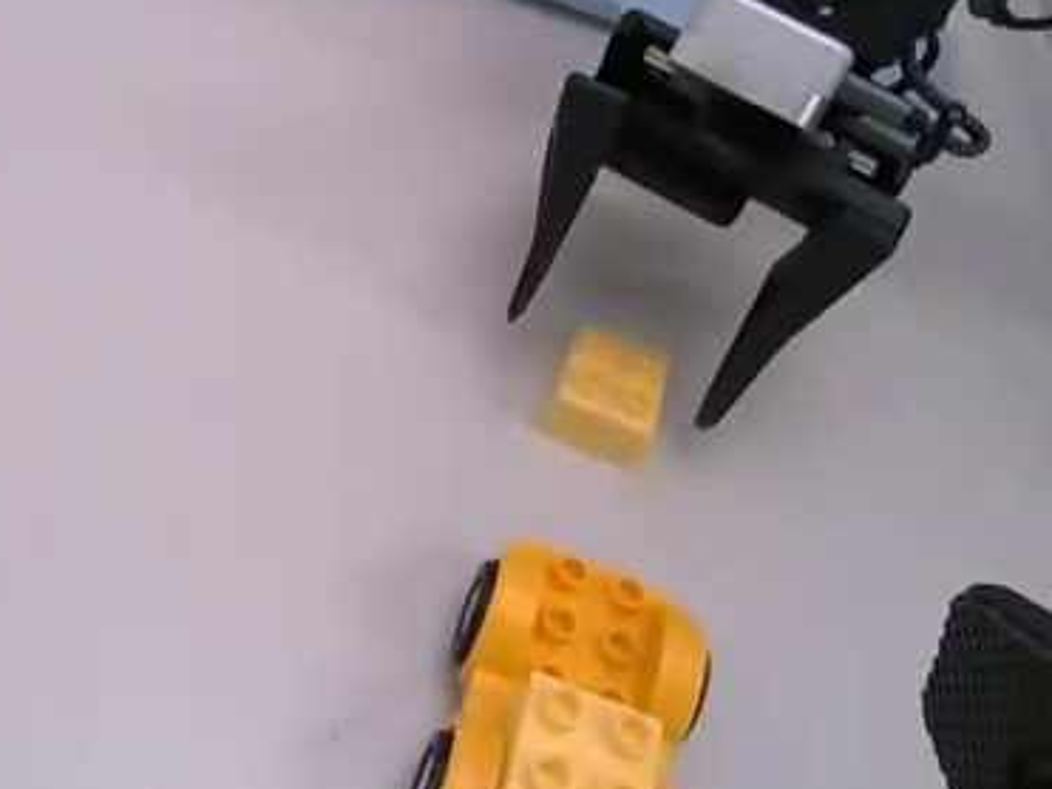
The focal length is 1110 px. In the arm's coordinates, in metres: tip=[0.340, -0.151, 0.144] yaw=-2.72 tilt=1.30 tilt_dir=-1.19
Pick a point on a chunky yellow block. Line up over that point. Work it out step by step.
Chunky yellow block: pixel (602, 410)
Going straight down, the gripper lands: below the image
Offset right in the image ≈ 0.090 m
Offset up in the image ≈ 0.173 m
Image right, in the arm's axes = (cos(yaw), sin(yaw)) = (cos(-2.72), sin(-2.72)) = (-0.912, -0.409)
Image up, in the arm's axes = (-sin(yaw), cos(yaw)) = (0.409, -0.912)
Move = offset right × image right + offset up × image up = 0.090 × (-0.912, -0.409) + 0.173 × (0.409, -0.912) = (-0.011, -0.195) m
New position = tip + move = (0.340, -0.151) + (-0.011, -0.195) = (0.329, -0.346) m
Length of the move = √((-0.011)² + (-0.195)²) = 0.195 m
Lined up before the move (within 0.02 m)? 0.195 ≥ 0.02, so no
